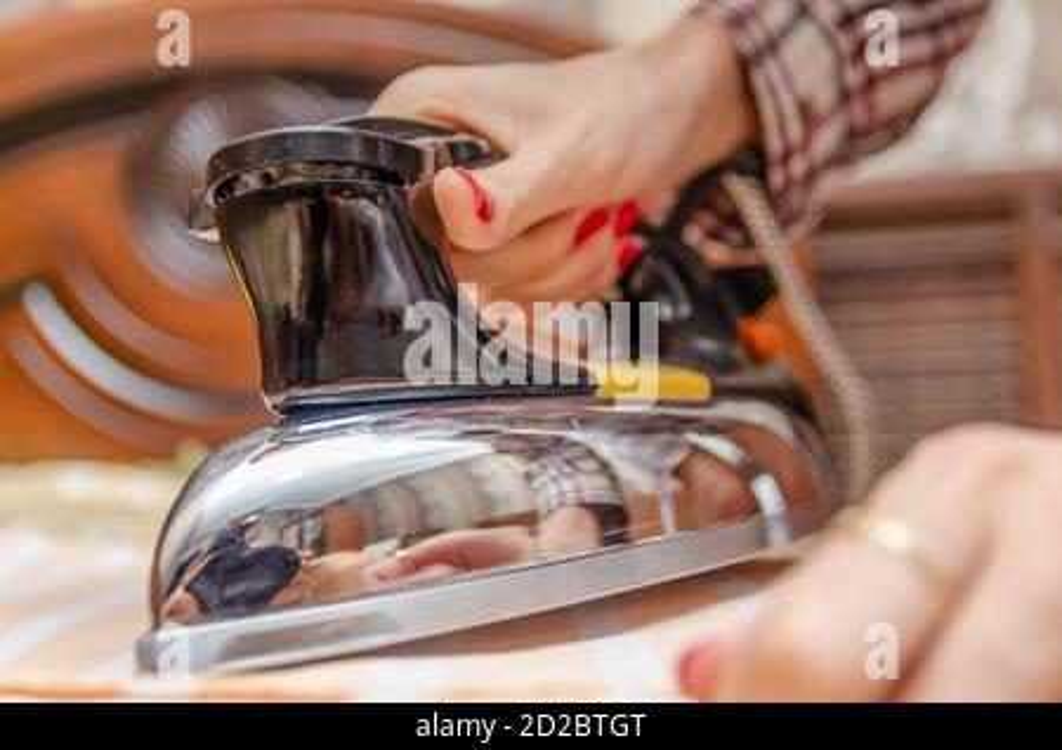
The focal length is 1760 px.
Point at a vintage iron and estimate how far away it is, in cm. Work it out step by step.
Location: (463, 444)
Edges: (213, 454), (827, 458)
Span in pixels = sqrt((827 - 213)^2 + (458 - 454)^2) = 614 px
True span: about 19.5 cm
Distance from the camera = focal length * true span / span in pixels = 1760 * 19.5 / 614 = 55.9 cm
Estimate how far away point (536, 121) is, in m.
0.696
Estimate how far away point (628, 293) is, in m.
0.813
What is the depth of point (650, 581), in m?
0.584
